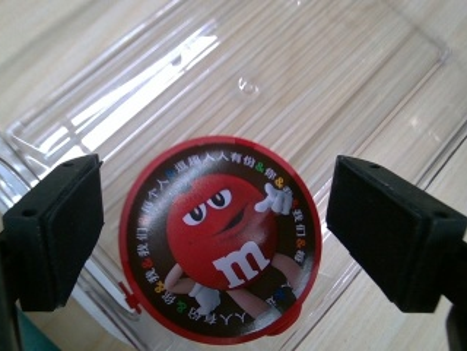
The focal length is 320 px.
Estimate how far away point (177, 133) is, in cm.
18.8
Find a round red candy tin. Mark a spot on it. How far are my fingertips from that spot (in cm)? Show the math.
Where the fingertips would meet: at (221, 196), depth ≈ 11.4 cm
Round red candy tin: at (221, 230), depth ≈ 8.5 cm
Ahead = object depth - fingertip depth = 8.5 - 11.4 = -2.9 cm
Right of the fingertips ≈ -0.2 cm
Down from the fingertips ≈ 0.7 cm
Straight-line distance = sqrt(ahead^2 + right^2 + down^2) = sqrt((-2.9)^2 + (-0.2)^2 + 0.7^2) = 3.0 cm
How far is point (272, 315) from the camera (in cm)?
8.3
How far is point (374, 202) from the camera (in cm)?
8.3
